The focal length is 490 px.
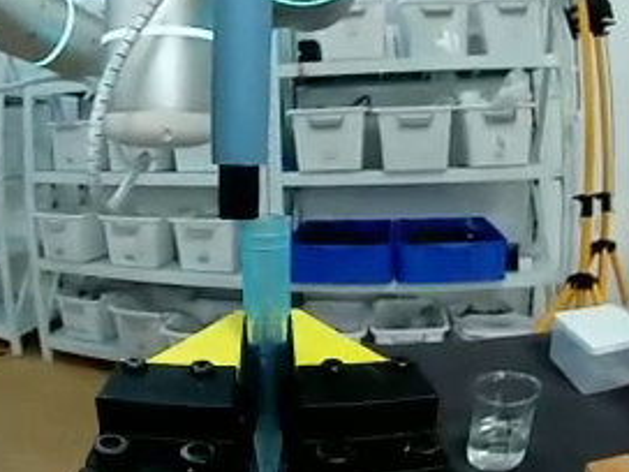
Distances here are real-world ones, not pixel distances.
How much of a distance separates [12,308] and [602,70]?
299.8 centimetres

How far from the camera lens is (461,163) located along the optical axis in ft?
5.896

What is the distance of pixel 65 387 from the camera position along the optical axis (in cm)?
193.9

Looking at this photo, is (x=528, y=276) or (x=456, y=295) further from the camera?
(x=456, y=295)

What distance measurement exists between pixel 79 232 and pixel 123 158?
1.293 feet

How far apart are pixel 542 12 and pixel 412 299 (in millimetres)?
1374

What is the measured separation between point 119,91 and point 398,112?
4.784 ft

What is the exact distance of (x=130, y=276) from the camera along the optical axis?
6.631 ft

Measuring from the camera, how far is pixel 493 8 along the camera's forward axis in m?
1.638

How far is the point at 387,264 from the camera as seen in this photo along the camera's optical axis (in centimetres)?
181.1

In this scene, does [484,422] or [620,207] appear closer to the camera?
[484,422]

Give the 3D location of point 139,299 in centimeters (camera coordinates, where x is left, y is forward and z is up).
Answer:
(82.1, 222.4, -32.6)

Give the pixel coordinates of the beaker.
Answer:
[505, 417]

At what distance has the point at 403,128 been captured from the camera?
1682mm

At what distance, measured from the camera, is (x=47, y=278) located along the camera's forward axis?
223.5 centimetres

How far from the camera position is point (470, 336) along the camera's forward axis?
6.126 ft

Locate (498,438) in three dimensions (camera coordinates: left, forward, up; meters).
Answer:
(-0.165, 0.393, -0.188)

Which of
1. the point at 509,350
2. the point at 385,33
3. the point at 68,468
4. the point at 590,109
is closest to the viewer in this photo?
the point at 509,350
